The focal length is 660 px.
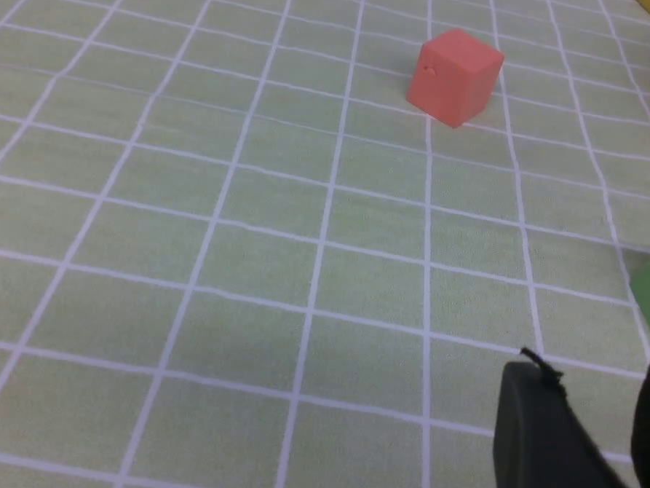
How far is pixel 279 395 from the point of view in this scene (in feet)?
0.762

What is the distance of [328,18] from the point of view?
1.427 ft

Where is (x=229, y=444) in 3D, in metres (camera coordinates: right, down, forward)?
(-0.031, 0.066, 0.217)

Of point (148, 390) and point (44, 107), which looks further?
point (44, 107)

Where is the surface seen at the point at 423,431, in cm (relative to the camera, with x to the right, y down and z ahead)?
(3.5, 6.6, 23.2)

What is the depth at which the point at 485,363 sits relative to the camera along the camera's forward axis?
0.845 feet

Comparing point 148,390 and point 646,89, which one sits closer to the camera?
point 148,390

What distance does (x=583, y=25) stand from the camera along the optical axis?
1.632 feet

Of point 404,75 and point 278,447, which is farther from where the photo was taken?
point 404,75

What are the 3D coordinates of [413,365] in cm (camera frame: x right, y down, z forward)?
(3.4, 4.7, 25.1)

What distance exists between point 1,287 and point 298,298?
110mm

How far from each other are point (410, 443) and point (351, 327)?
52 millimetres

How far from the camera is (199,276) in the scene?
0.866ft

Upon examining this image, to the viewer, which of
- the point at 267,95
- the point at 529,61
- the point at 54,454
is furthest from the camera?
the point at 529,61

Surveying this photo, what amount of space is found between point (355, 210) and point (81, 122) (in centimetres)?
13.8

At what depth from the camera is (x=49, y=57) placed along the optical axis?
35.1 centimetres

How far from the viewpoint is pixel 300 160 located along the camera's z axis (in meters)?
0.327

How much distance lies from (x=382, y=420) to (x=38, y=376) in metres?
0.117

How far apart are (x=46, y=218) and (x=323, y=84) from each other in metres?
0.175

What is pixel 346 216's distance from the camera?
0.303 meters

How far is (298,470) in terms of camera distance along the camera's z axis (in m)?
0.214

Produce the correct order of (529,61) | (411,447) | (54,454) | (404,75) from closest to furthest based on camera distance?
(54,454)
(411,447)
(404,75)
(529,61)

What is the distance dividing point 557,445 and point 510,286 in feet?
0.681
